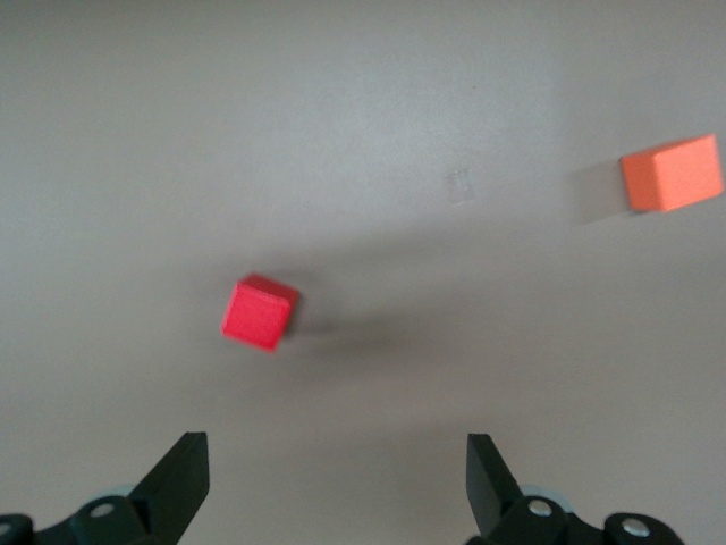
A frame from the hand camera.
If a horizontal line sweeps up the photo from its bottom edge, which would it touch first, the orange cube at (674, 175) or the red block at (261, 307)?
=> the red block
Swiping the orange cube at (674, 175) away from the gripper: left or right, from the camera's view?
=> right
Which way, left or right, would I slide the gripper in a photo edit to move it toward the red block at (261, 307)?
=> left
When passing the orange cube at (674, 175) over to the red block at (261, 307), does the object travel rightward in the photo?
=> no
